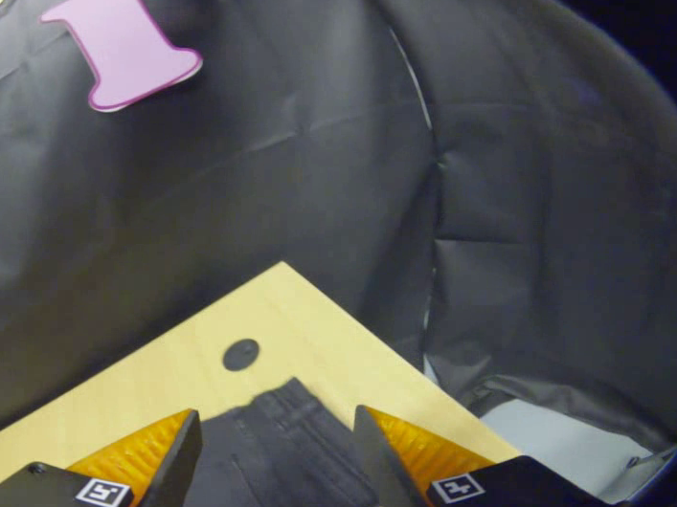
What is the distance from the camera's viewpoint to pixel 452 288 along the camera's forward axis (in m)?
0.781

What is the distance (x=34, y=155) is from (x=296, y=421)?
1.577 ft

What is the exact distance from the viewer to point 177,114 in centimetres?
34.0

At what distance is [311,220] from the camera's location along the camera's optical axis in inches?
20.88

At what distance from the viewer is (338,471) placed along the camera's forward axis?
19.1 centimetres

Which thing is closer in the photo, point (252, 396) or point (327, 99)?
point (252, 396)

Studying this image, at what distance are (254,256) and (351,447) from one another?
1.238 feet

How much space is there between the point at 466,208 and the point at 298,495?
65.7 cm

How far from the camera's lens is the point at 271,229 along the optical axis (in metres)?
0.500

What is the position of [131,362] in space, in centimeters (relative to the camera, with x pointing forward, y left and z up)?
(37.5, 32.2, -19.1)

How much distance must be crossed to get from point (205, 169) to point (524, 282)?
0.741m

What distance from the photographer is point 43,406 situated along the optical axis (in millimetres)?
322

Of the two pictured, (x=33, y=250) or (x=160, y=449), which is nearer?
(x=160, y=449)

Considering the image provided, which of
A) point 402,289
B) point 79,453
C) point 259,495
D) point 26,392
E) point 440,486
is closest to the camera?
point 440,486

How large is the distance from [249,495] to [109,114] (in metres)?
0.512

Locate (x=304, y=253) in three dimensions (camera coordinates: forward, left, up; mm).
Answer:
(548, 59, -1)

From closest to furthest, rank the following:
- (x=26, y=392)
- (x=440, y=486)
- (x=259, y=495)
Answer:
(x=440, y=486) → (x=259, y=495) → (x=26, y=392)

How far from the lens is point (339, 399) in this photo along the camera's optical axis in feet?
0.870

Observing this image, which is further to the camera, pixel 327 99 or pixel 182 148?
pixel 327 99

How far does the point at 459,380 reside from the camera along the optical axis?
850mm

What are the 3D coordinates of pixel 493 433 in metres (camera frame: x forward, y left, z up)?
(0.195, -0.144, -0.161)

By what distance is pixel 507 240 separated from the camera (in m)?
0.640

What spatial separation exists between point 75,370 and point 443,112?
889 millimetres
